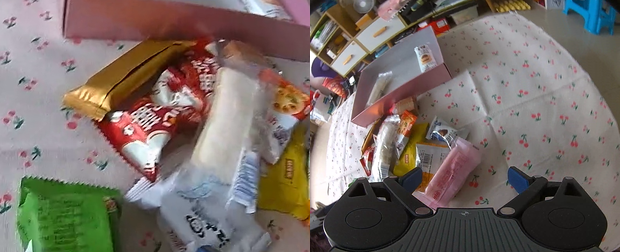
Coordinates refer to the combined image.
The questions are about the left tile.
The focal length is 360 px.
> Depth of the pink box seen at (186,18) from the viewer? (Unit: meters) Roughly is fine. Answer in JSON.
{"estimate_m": 0.27}
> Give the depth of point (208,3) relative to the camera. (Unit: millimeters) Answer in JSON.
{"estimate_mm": 356}
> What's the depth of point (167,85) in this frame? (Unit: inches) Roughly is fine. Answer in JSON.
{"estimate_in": 9}
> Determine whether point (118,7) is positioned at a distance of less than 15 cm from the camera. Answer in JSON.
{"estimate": false}
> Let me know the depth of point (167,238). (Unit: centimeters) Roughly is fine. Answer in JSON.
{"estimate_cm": 20}
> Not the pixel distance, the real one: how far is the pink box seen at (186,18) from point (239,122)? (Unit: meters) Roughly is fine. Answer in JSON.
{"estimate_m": 0.10}
